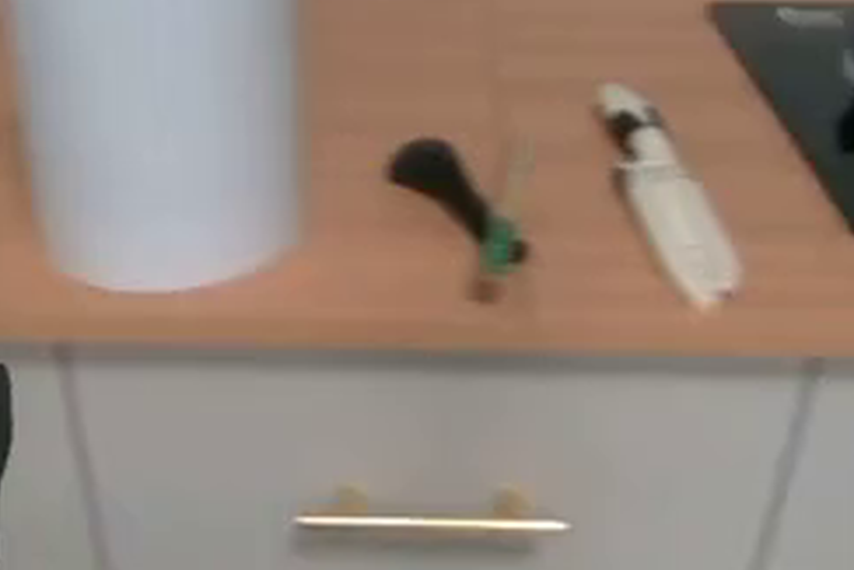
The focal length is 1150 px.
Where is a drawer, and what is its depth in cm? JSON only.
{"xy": [628, 445], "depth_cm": 59.6}
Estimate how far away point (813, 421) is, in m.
0.584
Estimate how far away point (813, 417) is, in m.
0.582
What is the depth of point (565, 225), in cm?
61.2
